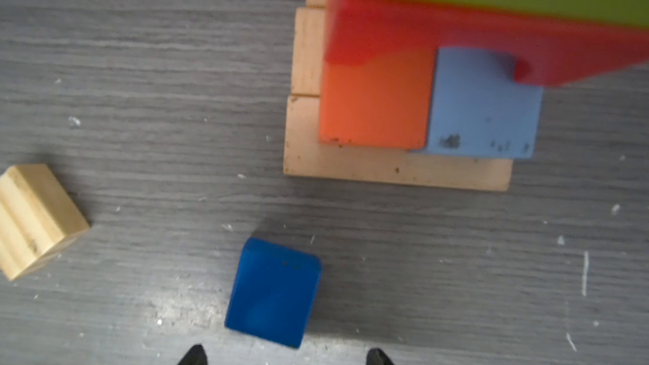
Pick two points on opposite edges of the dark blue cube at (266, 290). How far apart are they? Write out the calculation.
Actual span ≈ 2.8 cm
Edges: (234, 281), (313, 304)
Span in the image = √((313 − 234)² + (304 − 281)²) = 82 px
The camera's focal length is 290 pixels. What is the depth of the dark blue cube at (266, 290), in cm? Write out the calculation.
Distance = focal length × actual span / span in the image = 290 × 2.8 / 82 = 9.9 cm
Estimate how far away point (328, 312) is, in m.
0.115
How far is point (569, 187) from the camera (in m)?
0.103
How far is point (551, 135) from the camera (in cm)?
10.1
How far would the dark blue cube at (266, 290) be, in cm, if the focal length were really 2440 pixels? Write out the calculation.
Distance = focal length × actual span / span in the image = 2440 × 2.8 / 82 = 83.3 cm
